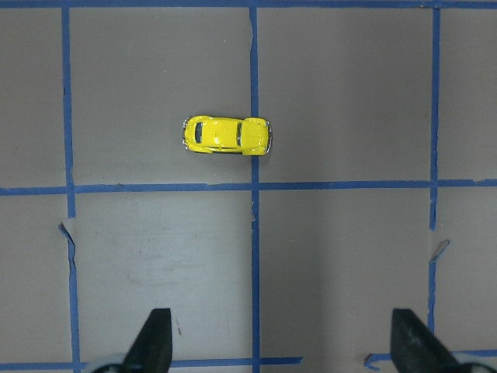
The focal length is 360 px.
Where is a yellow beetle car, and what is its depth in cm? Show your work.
Position in the image: (247, 136)
Opposite edges: (182, 134), (271, 137)
Apparent size = √((271 - 182)² + (137 - 134)²) = 89 px
Actual size ≈ 11.1 cm
Depth = focal length × actual size / apparent size = 360 × 11.1 / 89 = 44.9 cm
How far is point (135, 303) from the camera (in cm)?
47.7
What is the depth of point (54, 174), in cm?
46.2
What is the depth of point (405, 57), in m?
0.47
